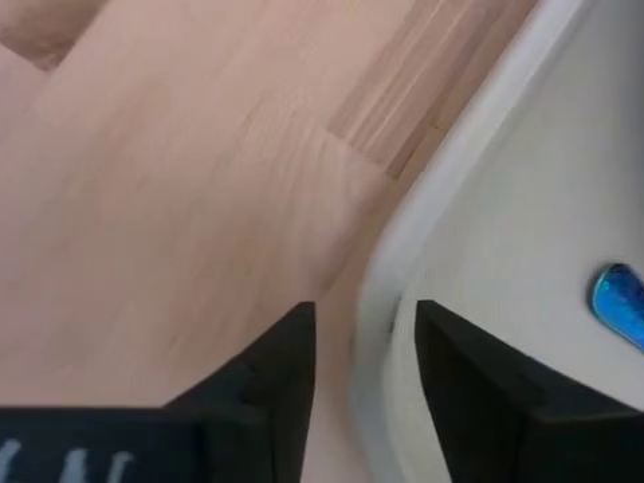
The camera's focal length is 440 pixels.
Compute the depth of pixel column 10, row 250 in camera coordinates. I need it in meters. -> Its depth is about 0.114 meters.
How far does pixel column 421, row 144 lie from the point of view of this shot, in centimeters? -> Maybe 13.7 centimeters.
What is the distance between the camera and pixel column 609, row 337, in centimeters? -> Its depth is about 13.5 centimeters.
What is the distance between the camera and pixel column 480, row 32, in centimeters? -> It's roughly 14.1 centimeters from the lens.
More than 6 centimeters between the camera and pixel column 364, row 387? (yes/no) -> yes
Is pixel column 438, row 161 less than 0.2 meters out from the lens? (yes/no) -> yes
